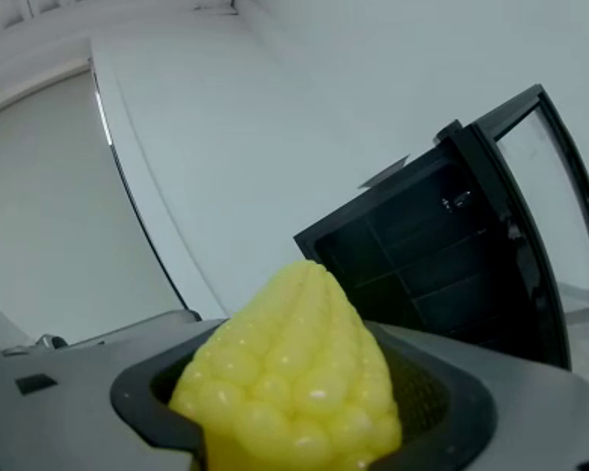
[INFO] viewer distance to the surface at <246, 260>: 83.9 centimeters
[INFO] viewer distance to the surface at <200, 95>: 92.6 centimeters
[INFO] viewer distance to the surface at <174, 50>: 93.0 centimeters
[INFO] viewer distance to the surface at <336, 104>: 105.9 centimeters
[INFO] viewer distance to the surface at <215, 20>: 109.3 centimeters
